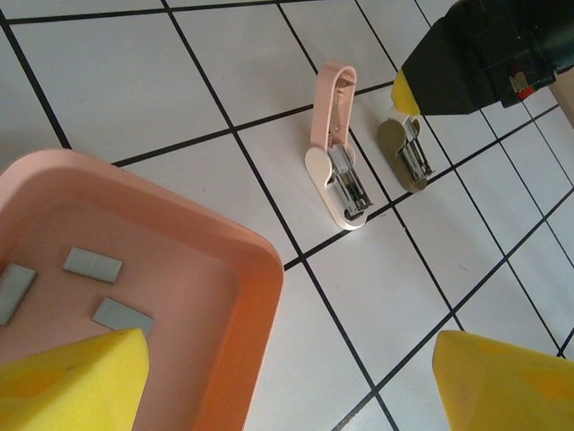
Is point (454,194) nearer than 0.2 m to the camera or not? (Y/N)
N
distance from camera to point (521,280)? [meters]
0.339 m
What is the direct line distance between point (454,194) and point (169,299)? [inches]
10.7 in
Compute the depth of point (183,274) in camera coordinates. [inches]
7.9 in
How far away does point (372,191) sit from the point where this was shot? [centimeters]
28.7 cm
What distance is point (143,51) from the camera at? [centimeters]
23.4 cm
